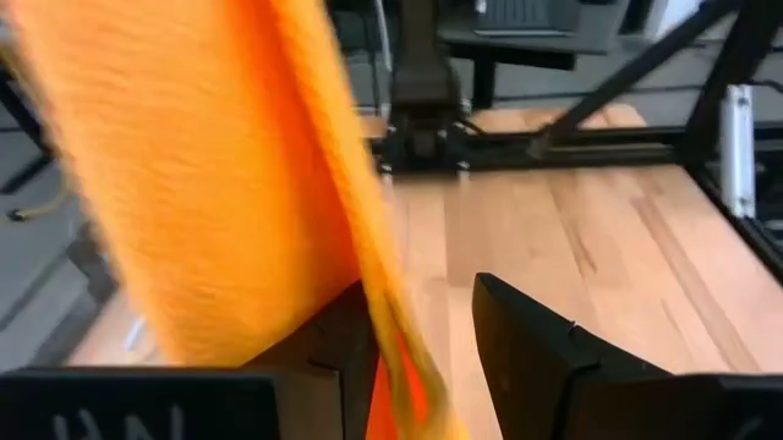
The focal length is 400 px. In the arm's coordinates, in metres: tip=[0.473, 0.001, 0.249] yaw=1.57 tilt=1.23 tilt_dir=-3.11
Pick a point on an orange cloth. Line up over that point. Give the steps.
Orange cloth: pixel (204, 124)
Where the gripper would land: below the picture
Gap right in the picture ≈ -0.042 m
Gap up in the picture ≈ -0.001 m
Picture right, in the arm's axes = (cos(yaw), sin(yaw)) = (cos(1.57), sin(1.57)) = (0.001, 1.000)
Picture up, in the arm's axes = (-sin(yaw), cos(yaw)) = (-1.000, 0.001)
Move = gap right × picture right + gap up × picture up = -0.042 × (0.001, 1.000) + (-0.001) × (-1.000, 0.001) = (0.001, -0.042) m
New position = tip + move = (0.473, 0.001) + (0.001, -0.042) = (0.474, -0.041) m
Length of the move = √(0.001² + (-0.042)²) = 0.042 m
Already lined up (within 0.02 m)? 0.042 ≥ 0.02, so no
